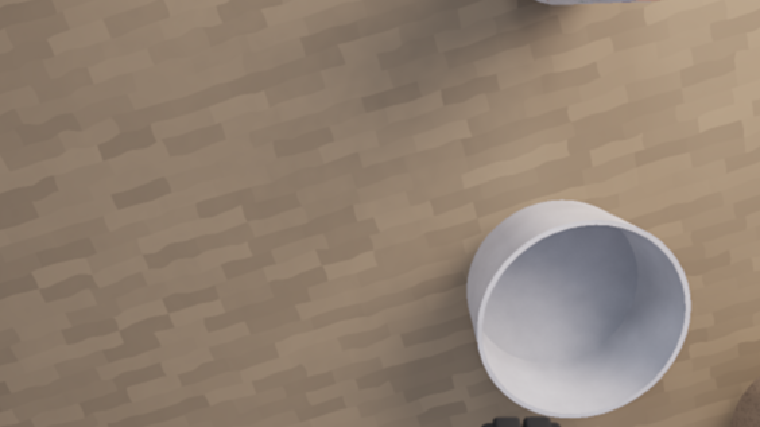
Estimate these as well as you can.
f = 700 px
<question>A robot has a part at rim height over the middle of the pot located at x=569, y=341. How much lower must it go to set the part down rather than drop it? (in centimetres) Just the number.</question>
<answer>5.3</answer>
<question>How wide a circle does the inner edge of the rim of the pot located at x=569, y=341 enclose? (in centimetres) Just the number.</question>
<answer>11.1</answer>
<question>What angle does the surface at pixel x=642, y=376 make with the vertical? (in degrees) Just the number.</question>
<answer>5</answer>
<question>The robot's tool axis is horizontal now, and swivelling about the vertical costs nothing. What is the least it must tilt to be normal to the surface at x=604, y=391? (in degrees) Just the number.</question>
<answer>4</answer>
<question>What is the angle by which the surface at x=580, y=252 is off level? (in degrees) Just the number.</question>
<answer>0</answer>
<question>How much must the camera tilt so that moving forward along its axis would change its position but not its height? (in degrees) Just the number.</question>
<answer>74</answer>
